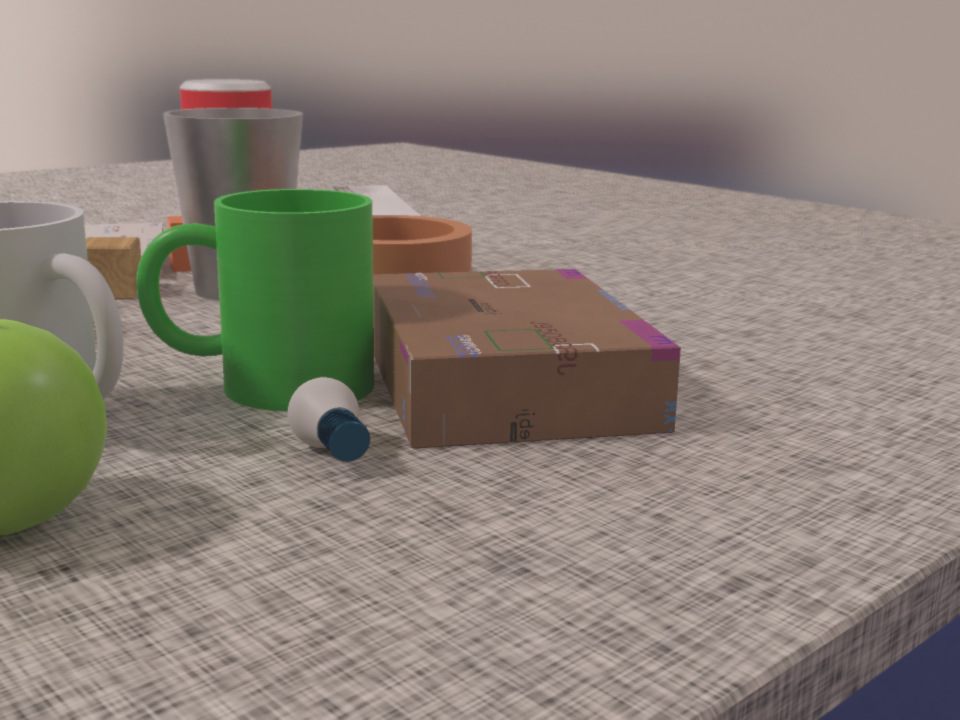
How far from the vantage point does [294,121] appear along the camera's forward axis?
668 millimetres

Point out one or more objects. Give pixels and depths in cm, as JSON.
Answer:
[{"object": "box", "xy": [519, 358], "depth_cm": 45.3}, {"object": "bulb", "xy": [329, 418], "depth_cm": 42.8}]

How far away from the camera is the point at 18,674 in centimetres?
29.6

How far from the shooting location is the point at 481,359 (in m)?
0.45

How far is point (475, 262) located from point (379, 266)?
0.19 m

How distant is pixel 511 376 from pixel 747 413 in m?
0.12

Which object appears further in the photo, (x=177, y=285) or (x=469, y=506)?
(x=177, y=285)

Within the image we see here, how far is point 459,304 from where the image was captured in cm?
52.8

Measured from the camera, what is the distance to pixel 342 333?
1.624 feet

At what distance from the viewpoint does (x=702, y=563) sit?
363mm

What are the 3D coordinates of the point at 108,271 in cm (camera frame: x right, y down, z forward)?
(-22.7, -5.4, 67.6)

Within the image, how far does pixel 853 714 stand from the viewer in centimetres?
168.1

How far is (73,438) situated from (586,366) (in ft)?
0.67

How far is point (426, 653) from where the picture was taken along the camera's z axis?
309 millimetres

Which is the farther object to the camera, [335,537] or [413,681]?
[335,537]

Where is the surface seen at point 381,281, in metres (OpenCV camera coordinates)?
(-0.051, -0.041, 0.571)

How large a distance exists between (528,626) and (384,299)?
0.800 ft

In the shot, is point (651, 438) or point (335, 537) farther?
point (651, 438)
